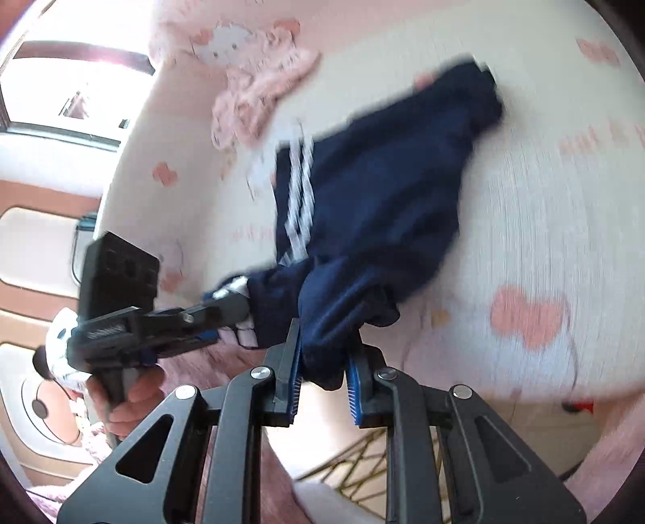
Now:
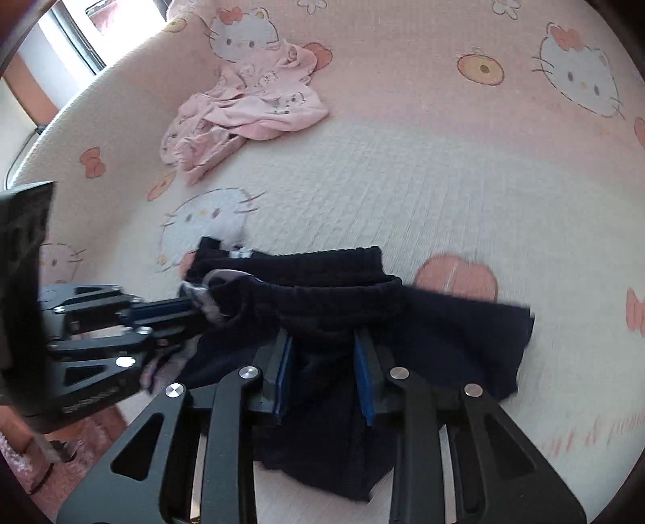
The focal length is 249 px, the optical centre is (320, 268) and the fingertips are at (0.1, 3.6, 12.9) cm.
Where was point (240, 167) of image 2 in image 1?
[282, 115]
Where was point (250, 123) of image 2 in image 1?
[272, 85]
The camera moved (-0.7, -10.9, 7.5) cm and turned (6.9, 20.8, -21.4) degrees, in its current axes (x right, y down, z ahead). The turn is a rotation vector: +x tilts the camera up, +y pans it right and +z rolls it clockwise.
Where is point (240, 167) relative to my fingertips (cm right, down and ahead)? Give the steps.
Match in image 1: (282, 115)
Lens distortion: too large to triangulate
Depth by eye: about 21.6 cm
Right of the camera: about -7.6 cm
Down from the camera: about -9.7 cm
Offset = (right, down, depth) - fingertips = (-7.6, -9.7, 21.6) - (0.1, 3.6, 12.9) = (-7.7, -13.3, 8.7) cm
Between the fingers? no
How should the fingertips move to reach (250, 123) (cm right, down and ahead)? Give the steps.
Match in image 1: (272, 85)
Lens distortion: too large to triangulate
Depth by eye: about 22.4 cm
Right of the camera: about -7.3 cm
Down from the camera: about -15.4 cm
Offset = (right, down, depth) - fingertips = (-7.3, -15.4, 22.4) - (0.1, 3.6, 12.9) = (-7.4, -19.0, 9.5) cm
Between the fingers? no
